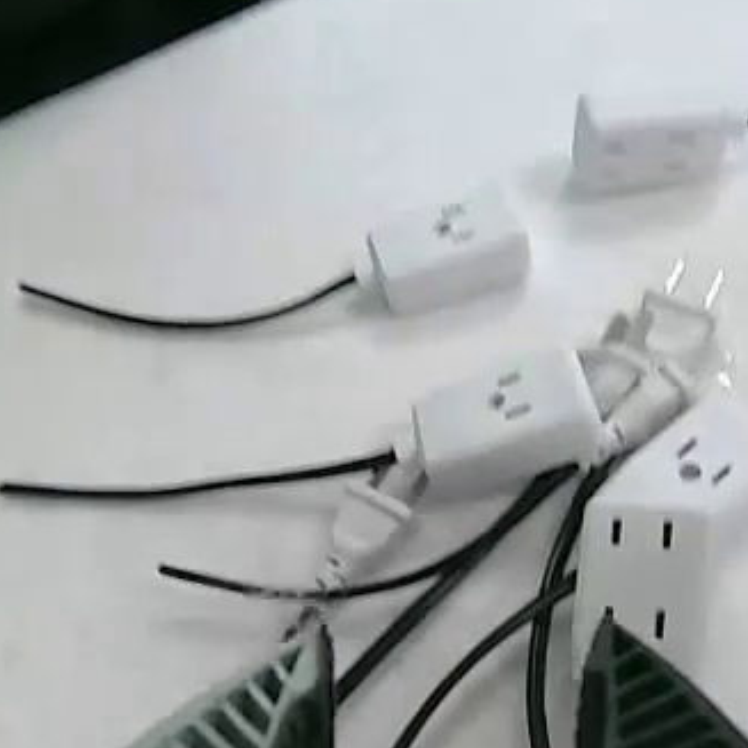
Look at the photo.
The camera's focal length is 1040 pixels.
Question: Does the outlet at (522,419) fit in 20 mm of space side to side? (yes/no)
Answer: No.

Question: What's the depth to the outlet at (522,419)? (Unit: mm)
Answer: 278 mm.

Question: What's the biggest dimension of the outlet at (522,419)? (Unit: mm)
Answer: 49 mm.

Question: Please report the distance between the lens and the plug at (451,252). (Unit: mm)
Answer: 307 mm.

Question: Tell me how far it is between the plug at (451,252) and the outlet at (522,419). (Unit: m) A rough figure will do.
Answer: 0.06 m.

